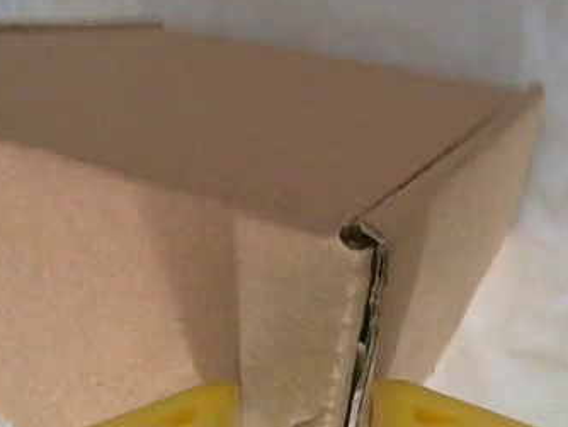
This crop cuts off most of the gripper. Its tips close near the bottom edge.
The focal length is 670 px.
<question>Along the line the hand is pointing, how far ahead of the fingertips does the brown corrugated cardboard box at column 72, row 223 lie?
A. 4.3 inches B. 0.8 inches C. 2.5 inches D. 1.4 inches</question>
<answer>B</answer>
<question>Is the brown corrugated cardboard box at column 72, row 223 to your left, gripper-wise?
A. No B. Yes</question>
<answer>B</answer>
